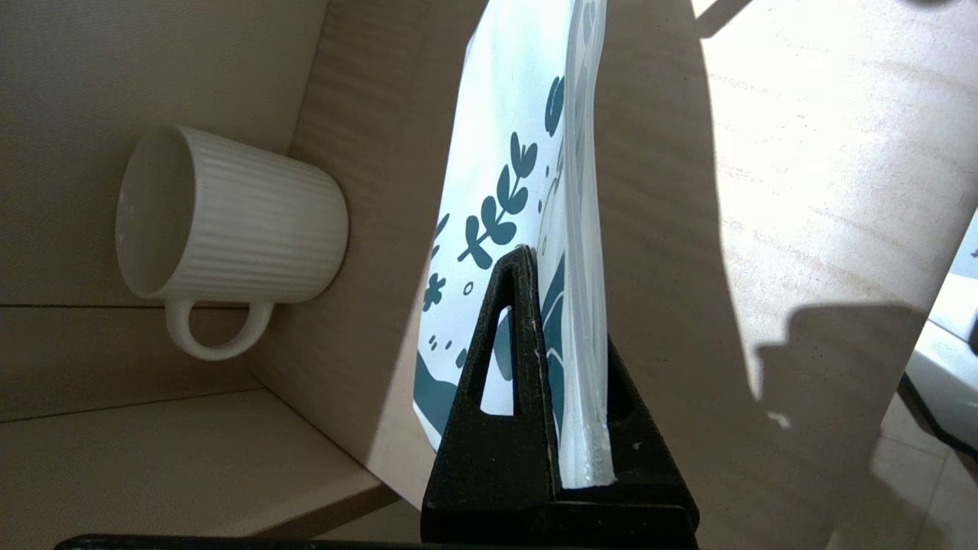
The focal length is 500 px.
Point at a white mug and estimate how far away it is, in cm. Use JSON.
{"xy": [232, 230], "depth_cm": 25.5}
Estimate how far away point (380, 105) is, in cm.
30.1
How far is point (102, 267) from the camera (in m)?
0.286
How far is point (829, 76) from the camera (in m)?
0.176
